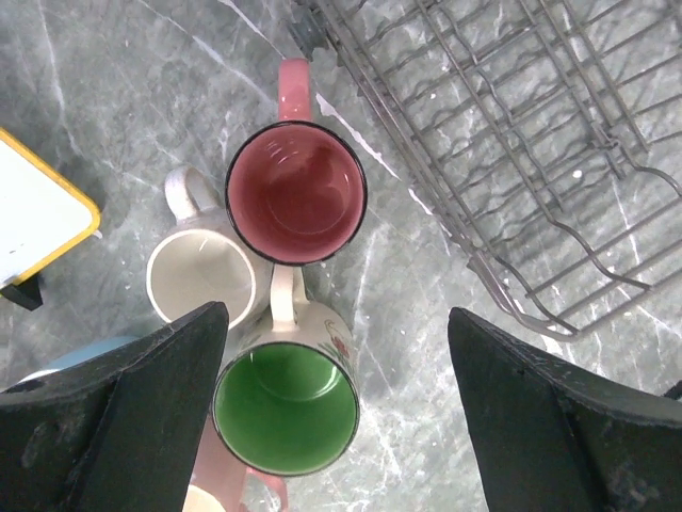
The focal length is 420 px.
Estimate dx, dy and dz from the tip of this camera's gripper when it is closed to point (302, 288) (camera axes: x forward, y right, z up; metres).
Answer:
(0.208, -0.033, -0.007)

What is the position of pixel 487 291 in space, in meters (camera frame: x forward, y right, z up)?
(0.383, 0.136, -0.030)

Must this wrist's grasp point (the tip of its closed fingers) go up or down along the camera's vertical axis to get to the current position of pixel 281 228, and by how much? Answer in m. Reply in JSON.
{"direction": "up", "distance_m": 0.044}

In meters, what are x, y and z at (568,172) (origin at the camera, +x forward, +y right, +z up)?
(0.357, 0.197, 0.075)

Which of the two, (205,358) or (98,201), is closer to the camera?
(205,358)

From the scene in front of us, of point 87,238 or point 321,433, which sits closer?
point 321,433

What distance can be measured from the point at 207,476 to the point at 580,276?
0.357m

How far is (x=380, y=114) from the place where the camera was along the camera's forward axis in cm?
34.6

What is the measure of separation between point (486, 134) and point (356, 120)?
11.3 centimetres

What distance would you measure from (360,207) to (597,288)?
0.266 meters

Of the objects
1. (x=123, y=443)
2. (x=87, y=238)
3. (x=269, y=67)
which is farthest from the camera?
(x=87, y=238)

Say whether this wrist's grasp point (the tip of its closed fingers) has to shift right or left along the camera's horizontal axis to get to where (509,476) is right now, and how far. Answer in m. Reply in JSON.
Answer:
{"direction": "right", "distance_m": 0.039}

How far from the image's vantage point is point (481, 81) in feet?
1.155

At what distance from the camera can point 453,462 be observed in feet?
1.356

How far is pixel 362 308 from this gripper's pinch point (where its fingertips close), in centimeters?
23.9

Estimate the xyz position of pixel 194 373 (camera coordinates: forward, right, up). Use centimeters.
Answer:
(11.4, -4.0, -3.2)

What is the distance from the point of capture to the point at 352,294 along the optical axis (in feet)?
1.258

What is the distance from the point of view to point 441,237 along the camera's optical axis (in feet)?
1.230

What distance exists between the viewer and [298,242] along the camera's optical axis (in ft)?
1.099

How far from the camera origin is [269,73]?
0.350 meters

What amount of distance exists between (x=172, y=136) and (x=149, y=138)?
0.020 metres

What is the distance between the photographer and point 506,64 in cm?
35.0

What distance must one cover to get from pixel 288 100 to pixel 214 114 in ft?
0.442

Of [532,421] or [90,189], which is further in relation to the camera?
[90,189]

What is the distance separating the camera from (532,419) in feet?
0.293

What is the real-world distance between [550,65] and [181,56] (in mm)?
311

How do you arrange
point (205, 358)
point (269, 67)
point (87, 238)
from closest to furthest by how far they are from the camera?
point (205, 358)
point (269, 67)
point (87, 238)
